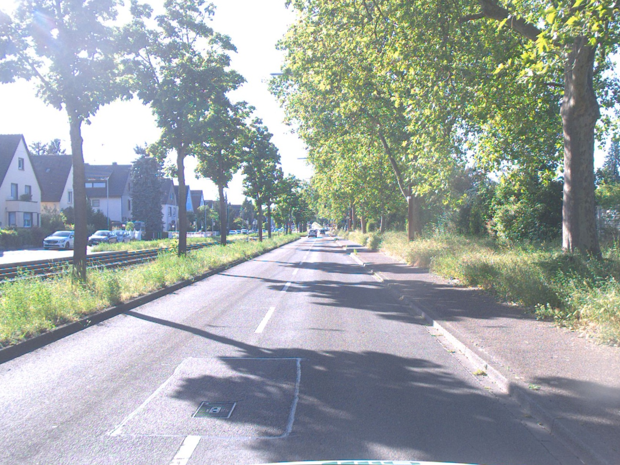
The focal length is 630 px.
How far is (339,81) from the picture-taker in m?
16.5

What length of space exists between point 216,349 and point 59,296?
3.93 m

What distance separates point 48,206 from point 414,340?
59.7 m

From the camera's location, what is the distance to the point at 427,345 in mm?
8193

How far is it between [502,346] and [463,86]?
10.2 m

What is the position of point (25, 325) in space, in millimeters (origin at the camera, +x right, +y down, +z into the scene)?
(-3779, 1179, 8504)

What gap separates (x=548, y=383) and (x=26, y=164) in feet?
224

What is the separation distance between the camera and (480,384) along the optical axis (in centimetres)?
626

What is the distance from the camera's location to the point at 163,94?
20933 millimetres

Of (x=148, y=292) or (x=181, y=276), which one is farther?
(x=181, y=276)

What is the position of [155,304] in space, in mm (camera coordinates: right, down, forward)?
(-3131, 1389, 12861)

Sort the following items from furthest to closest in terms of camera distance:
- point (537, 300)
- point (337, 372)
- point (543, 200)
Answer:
point (543, 200), point (537, 300), point (337, 372)

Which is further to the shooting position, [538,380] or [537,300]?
[537,300]

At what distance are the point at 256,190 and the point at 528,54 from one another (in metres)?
45.7

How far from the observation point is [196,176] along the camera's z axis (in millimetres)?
32357

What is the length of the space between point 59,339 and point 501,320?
21.2ft

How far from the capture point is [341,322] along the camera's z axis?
10.1 meters

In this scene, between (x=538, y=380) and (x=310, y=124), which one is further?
(x=310, y=124)

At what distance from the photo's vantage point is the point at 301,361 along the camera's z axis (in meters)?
7.23

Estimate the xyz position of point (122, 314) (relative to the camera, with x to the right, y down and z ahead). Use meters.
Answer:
(-3.33, 1.39, 11.32)

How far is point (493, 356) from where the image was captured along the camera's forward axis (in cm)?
708

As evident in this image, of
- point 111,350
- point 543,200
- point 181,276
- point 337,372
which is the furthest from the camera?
point 543,200

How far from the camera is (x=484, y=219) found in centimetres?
3980
